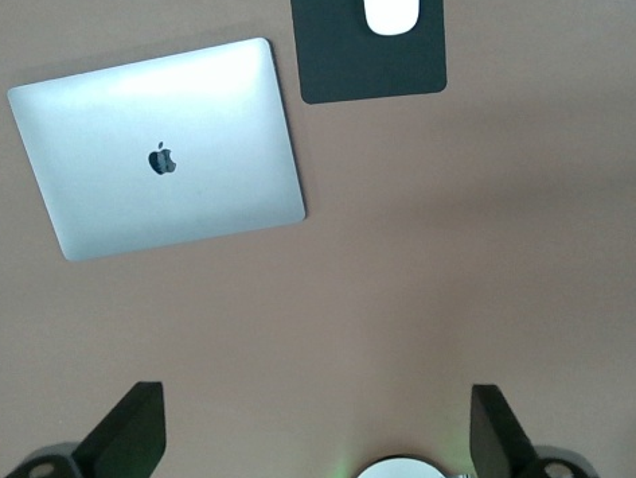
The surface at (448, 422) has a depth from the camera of 0.708 m.
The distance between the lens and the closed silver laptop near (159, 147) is 0.605 m.
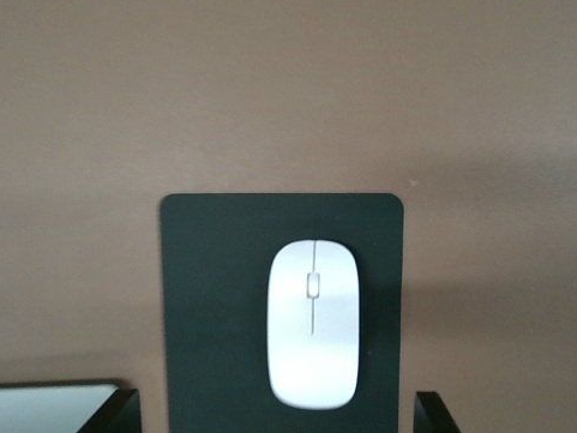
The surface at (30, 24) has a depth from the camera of 0.314 m.
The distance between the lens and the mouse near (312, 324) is 0.282 m.
